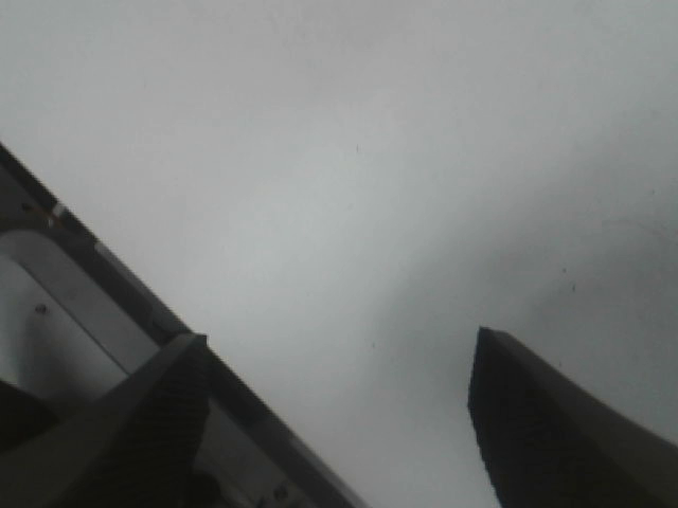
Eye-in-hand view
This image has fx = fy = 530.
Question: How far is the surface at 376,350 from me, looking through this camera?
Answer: About 9.0in.

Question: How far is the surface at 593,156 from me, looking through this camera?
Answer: About 7.9in.

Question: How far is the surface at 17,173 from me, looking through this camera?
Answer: About 10.9in.

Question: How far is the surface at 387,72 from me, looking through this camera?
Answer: About 8.7in.

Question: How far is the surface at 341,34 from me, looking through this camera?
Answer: About 8.8in.

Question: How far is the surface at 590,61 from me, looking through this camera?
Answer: About 7.8in.

